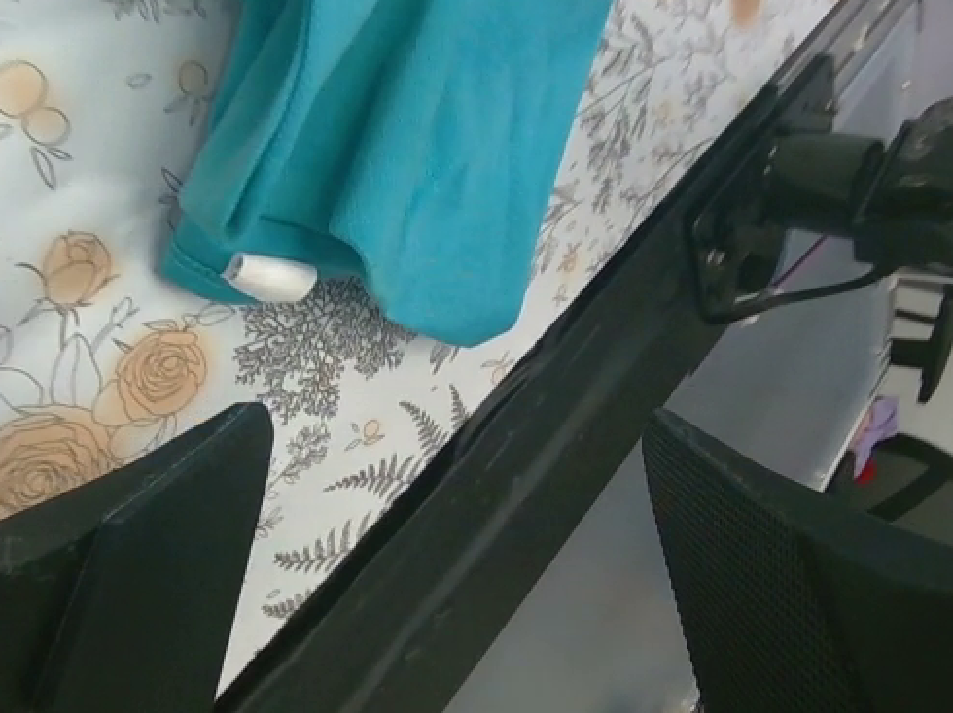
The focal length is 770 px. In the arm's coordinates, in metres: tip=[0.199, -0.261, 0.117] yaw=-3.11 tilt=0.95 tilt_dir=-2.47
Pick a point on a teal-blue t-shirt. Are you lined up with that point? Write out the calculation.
Teal-blue t-shirt: at (415, 92)
Spot straight below the gripper: (178, 306)
Gap right in the image ~ 0.051 m
Gap up in the image ~ 0.056 m
Image right, in the arm's axes = (cos(yaw), sin(yaw)) = (cos(-3.11), sin(-3.11)) = (-1.000, -0.032)
Image up, in the arm's axes = (-sin(yaw), cos(yaw)) = (0.032, -1.000)
Move = gap right * image right + gap up * image up = 0.051 * (-1.000, -0.032) + 0.056 * (0.032, -1.000) = (-0.049, -0.058) m
Goal = tip + move = (0.199, -0.261) + (-0.049, -0.058) = (0.150, -0.319) m
Length of the move = sqrt((-0.049)**2 + (-0.058)**2) = 0.076 m
Lined up (within 0.02 m)? 0.076 >= 0.02, so no
